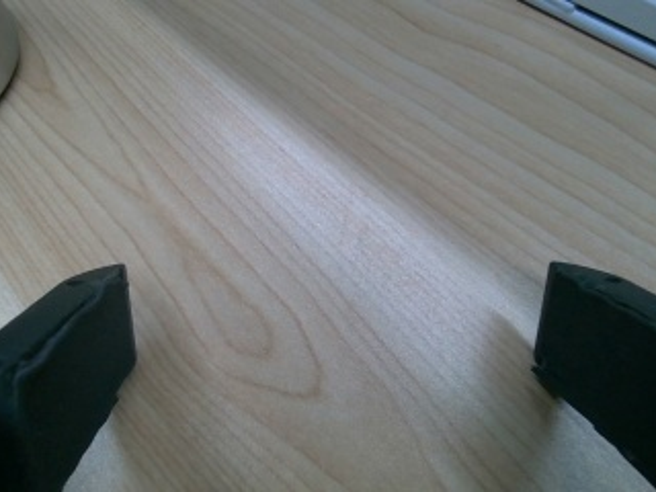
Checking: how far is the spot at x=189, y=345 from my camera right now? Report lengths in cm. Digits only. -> 9.8
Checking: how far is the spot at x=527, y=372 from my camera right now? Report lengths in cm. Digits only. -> 10.1
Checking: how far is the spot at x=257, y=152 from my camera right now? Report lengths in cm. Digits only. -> 12.4
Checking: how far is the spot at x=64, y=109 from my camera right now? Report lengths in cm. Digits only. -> 12.7
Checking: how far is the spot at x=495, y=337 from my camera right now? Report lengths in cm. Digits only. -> 10.4
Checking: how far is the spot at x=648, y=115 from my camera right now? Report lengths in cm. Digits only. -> 14.0
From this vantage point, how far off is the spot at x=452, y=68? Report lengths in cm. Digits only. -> 14.5
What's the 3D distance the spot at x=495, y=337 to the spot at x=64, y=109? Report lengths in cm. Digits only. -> 13.4
